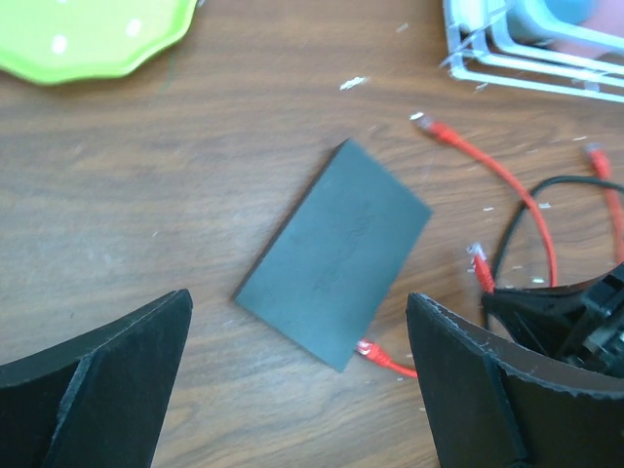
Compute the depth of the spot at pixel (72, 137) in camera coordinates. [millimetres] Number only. 263
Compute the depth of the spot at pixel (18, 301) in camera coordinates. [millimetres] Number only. 242
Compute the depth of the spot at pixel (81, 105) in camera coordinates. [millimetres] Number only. 267
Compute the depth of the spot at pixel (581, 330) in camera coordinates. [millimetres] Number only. 243
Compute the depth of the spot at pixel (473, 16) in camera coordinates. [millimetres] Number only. 345
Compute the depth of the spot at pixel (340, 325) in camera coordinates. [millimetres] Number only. 292
